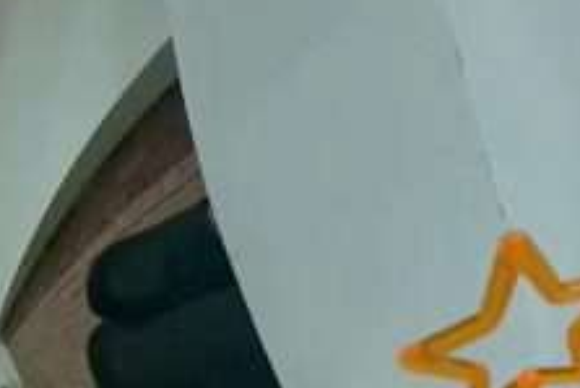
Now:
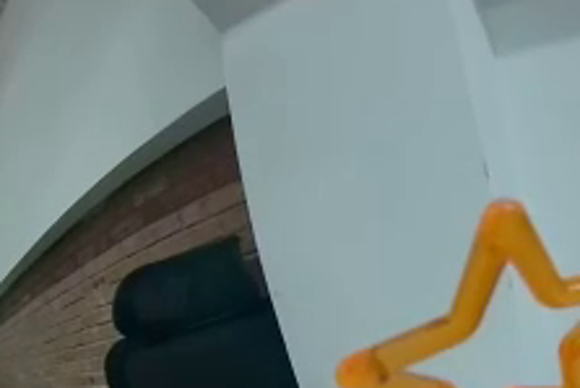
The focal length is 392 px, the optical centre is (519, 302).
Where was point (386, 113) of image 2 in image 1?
[332, 13]
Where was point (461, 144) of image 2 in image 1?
[425, 35]
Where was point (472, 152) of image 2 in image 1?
[439, 42]
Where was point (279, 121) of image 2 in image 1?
[221, 50]
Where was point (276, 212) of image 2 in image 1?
[225, 158]
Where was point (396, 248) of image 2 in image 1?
[355, 182]
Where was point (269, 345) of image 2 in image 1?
[243, 317]
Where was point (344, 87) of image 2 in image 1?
out of view
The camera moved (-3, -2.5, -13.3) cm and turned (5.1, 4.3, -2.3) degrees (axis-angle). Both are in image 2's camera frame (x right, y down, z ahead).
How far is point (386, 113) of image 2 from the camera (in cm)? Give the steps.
Same point in image 1: (332, 13)
Lens distortion: too large to triangulate
Depth ~ 46.8 cm
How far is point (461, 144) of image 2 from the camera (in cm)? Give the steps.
Same point in image 1: (425, 35)
Lens distortion: too large to triangulate
Depth ~ 46.2 cm
